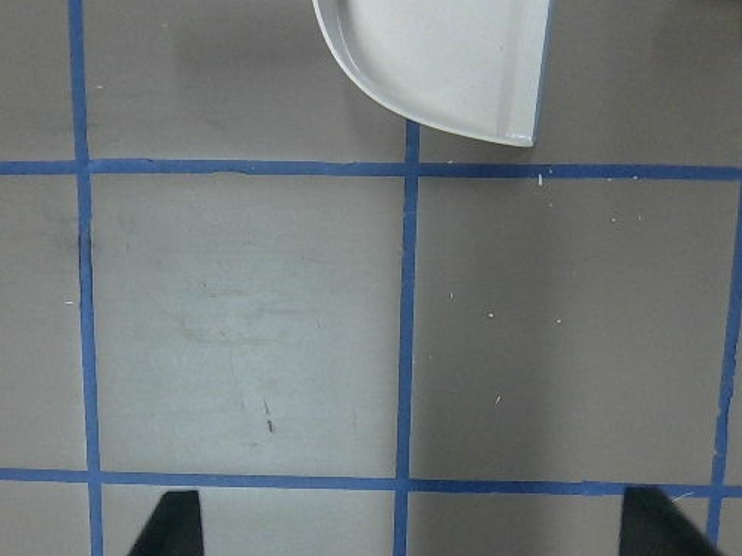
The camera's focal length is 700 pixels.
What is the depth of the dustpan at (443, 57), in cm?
49.0
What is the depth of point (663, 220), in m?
0.502
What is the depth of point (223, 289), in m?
0.518
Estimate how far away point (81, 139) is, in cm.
50.4
